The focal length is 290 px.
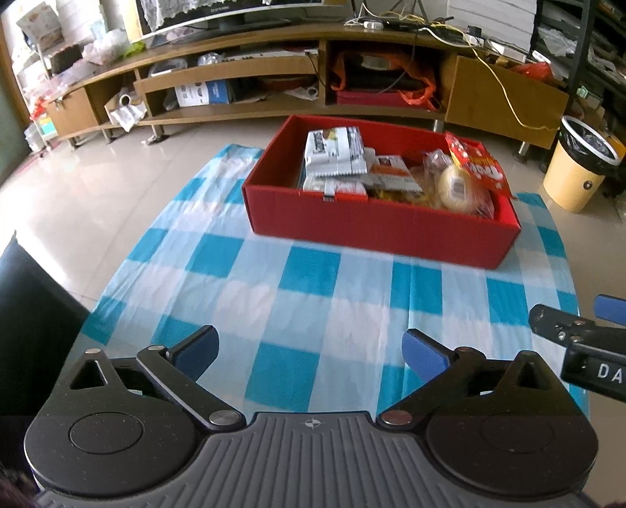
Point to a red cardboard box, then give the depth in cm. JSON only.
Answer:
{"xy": [376, 229], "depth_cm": 28.4}

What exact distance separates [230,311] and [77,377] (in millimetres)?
212

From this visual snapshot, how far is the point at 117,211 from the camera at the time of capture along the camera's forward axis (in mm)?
819

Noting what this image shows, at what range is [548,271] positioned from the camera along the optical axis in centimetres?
28.9

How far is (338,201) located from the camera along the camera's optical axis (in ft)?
0.872

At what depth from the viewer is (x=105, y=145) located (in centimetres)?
114.9

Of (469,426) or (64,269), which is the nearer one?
(469,426)

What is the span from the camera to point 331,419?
6.0 centimetres

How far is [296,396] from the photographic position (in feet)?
0.742

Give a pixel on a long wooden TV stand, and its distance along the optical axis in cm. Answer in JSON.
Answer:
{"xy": [274, 70], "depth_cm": 74.3}

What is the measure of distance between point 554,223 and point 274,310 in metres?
0.435

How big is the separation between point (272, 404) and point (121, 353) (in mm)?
169

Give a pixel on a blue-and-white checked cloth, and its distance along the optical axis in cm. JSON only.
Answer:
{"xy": [305, 313], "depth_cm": 27.2}

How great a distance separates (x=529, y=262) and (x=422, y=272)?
0.161 m

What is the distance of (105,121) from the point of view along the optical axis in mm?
1028

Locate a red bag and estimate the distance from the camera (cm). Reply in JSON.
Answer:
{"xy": [479, 162], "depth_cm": 27.9}

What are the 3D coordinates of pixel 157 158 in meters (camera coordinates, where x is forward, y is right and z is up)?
(0.980, -0.608, 0.413)

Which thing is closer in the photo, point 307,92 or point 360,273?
point 360,273

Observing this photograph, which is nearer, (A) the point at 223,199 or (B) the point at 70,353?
(B) the point at 70,353

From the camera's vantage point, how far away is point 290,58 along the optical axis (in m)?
0.701

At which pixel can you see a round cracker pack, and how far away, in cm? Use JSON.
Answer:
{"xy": [456, 188], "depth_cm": 27.5}

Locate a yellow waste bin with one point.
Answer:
(579, 168)

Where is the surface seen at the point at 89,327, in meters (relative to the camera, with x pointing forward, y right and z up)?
(0.263, -0.263, -0.075)
